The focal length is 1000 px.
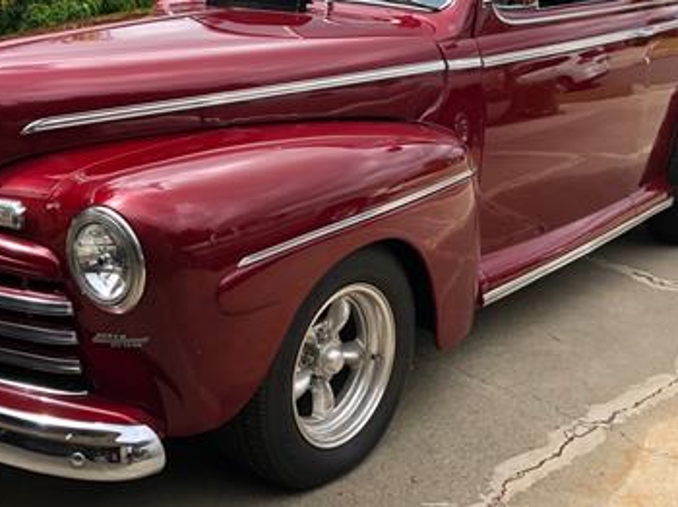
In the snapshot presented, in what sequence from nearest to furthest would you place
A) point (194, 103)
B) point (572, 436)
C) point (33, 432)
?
point (33, 432) → point (194, 103) → point (572, 436)

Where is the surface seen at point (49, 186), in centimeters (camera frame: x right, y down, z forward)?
(-72, -16, 242)

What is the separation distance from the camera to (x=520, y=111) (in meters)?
3.65

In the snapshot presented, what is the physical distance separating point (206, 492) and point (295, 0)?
1.70m

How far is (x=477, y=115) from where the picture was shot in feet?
11.4

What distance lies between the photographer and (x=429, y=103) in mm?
3284

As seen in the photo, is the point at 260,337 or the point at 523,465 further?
the point at 523,465

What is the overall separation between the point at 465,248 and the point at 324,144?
0.65m

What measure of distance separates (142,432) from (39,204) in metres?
0.60

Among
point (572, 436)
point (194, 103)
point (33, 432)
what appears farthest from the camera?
point (572, 436)

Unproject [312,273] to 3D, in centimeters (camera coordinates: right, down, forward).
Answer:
(-7, 5, 256)

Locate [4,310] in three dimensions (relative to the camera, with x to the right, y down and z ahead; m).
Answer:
(-0.82, 0.14, 2.39)

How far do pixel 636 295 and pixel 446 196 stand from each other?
6.05ft

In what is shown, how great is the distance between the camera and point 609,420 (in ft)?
11.1

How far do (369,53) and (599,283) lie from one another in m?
2.05

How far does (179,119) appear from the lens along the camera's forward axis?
2723 millimetres

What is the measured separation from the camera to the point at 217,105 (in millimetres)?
2784

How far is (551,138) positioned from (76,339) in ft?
7.17

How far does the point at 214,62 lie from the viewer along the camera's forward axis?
2834 millimetres

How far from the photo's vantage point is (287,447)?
2.73 m

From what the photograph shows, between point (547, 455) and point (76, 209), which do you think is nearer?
point (76, 209)

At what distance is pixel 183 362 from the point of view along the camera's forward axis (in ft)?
7.69

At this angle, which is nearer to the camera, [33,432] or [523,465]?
[33,432]
